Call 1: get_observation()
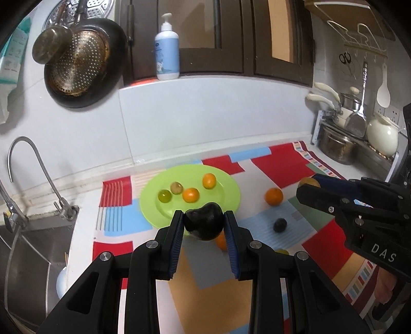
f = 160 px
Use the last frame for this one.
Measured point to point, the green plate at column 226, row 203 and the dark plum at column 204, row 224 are 22.1 cm apart.
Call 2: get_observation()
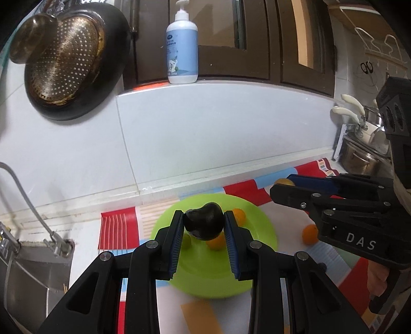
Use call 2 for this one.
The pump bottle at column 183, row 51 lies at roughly 22.4 cm from the camera.
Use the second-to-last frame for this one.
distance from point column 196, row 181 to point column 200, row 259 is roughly 19.7 cm
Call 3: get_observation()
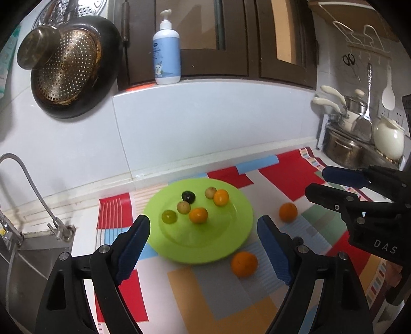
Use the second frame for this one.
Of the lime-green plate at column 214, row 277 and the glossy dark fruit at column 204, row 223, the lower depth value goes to the glossy dark fruit.
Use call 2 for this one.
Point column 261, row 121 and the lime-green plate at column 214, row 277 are 32.8 cm apart.
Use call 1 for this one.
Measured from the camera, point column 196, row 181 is 38.8 cm away.
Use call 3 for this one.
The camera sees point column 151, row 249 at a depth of 24.3 cm.
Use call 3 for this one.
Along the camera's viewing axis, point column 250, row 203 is 31.1 cm out.
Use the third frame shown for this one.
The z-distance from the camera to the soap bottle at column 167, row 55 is 26.4 cm.
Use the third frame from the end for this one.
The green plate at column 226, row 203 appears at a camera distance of 31.8 cm.
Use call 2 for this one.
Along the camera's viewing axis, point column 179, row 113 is 27.6 cm out.
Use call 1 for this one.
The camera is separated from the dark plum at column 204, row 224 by 10.5 cm.
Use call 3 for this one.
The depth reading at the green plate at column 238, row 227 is 27.1 cm.
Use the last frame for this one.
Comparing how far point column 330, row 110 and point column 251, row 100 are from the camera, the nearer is point column 251, row 100.
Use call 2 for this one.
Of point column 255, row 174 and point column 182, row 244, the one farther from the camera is point column 255, row 174.
